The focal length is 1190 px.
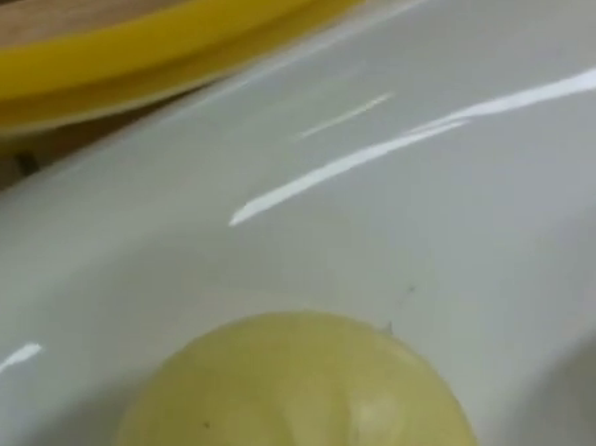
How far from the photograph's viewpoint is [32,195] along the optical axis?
163mm

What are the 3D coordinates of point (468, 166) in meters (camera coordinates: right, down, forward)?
(0.027, -0.009, 0.191)

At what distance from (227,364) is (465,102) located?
60 millimetres

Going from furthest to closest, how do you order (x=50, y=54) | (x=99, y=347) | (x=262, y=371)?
(x=99, y=347) > (x=262, y=371) > (x=50, y=54)

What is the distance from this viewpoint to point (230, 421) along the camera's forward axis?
5.92 inches

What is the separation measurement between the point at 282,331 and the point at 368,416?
0.059 ft

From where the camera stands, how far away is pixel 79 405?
179 mm

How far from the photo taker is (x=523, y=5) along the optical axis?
183mm

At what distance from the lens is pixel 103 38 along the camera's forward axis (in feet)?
0.41

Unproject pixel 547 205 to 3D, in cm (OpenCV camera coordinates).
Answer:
(4.0, -0.3, 19.5)

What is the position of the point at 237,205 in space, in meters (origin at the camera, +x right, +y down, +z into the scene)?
(-0.009, -0.003, 0.181)

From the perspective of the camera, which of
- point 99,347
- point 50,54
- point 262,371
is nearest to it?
point 50,54

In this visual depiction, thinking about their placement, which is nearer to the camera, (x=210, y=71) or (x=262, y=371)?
(x=210, y=71)

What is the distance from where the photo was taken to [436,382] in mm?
166

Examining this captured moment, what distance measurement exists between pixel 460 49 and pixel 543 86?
1.8 cm

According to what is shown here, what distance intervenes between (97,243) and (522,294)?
6.9 cm

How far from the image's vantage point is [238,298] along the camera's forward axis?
7.24 inches

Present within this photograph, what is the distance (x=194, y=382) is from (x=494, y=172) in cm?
6.4

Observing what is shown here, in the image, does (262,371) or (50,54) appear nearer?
(50,54)

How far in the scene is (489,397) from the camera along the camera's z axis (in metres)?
0.19

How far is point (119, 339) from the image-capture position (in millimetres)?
180

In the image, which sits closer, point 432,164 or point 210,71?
point 210,71

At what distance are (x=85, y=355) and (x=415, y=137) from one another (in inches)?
2.39
